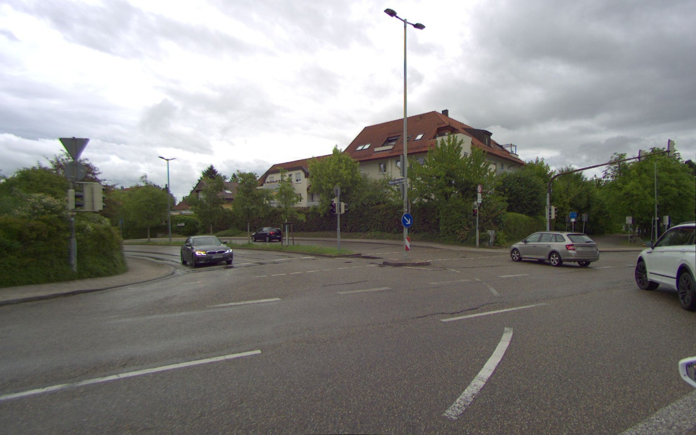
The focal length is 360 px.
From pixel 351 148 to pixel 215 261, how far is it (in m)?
31.4

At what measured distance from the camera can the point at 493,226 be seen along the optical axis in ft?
87.8

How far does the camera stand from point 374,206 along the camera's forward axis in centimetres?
3422

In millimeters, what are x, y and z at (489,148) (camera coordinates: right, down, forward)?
(15746, -7848, 40363)

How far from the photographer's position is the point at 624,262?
1542 cm

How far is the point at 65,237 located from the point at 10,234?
150 cm

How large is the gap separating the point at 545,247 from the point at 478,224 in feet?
36.6

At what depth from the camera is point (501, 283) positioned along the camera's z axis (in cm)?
929

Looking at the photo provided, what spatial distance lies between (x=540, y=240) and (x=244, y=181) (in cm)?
2112

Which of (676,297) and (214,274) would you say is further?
(214,274)

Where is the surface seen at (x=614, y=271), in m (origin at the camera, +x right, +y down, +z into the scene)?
(8.99, 1.68, 12.14)

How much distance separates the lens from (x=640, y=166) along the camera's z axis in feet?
126

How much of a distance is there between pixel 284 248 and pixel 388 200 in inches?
505

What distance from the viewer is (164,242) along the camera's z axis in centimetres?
3673

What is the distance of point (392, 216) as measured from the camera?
106ft

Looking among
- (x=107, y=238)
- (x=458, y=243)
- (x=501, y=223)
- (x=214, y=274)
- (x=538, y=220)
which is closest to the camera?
(x=214, y=274)

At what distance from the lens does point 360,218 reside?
35550mm

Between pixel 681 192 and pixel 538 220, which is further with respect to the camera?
pixel 681 192

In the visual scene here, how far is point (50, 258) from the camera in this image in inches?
416

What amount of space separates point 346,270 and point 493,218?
1985cm

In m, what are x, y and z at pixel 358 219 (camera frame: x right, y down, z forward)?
(0.80, -0.08, 35.85)

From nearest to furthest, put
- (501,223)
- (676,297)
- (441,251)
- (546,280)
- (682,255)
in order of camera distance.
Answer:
(682,255)
(676,297)
(546,280)
(441,251)
(501,223)

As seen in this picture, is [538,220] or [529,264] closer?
[529,264]
